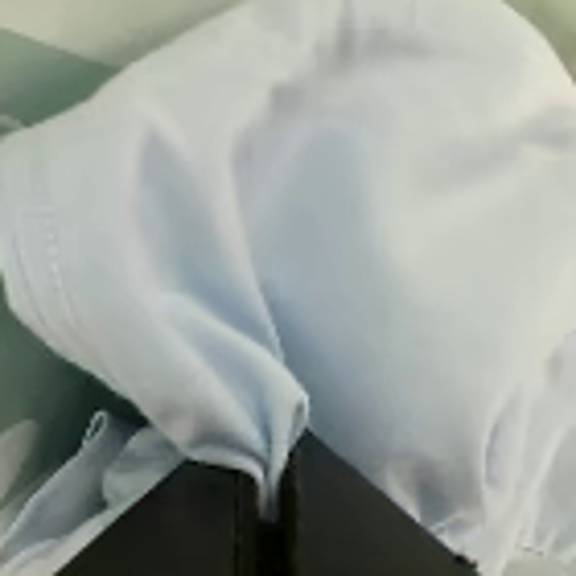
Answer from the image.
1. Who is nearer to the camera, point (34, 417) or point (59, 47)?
point (59, 47)
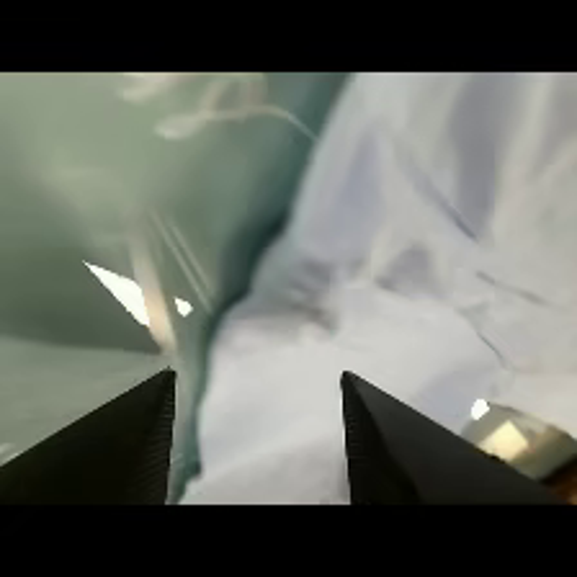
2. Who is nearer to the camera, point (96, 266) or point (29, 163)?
point (29, 163)
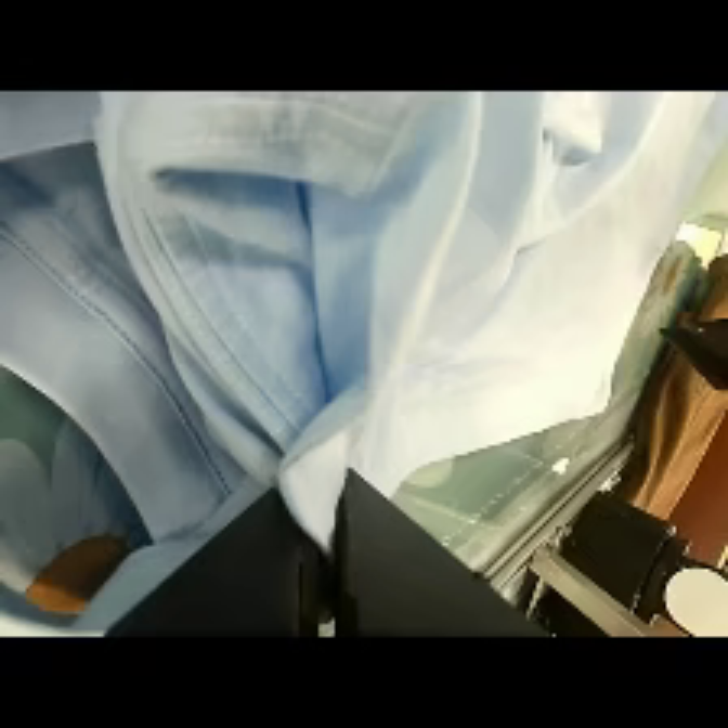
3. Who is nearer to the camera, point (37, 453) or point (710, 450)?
point (37, 453)
